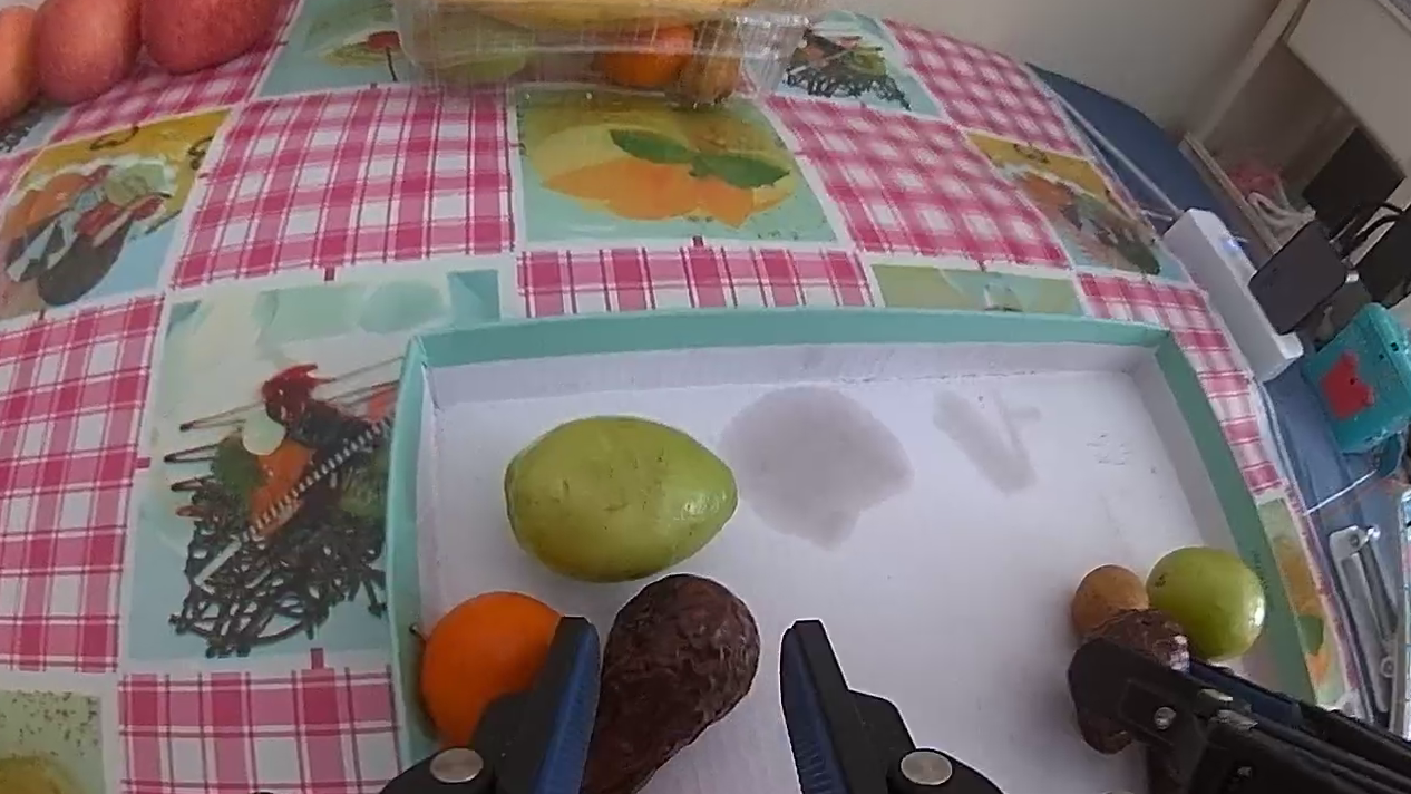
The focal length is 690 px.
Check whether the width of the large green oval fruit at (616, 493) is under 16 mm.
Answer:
nope
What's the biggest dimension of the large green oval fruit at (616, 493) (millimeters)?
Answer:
approximately 53 mm
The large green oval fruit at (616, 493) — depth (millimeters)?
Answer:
approximately 140 mm
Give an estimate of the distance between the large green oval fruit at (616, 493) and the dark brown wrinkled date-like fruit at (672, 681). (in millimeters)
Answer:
approximately 42 mm
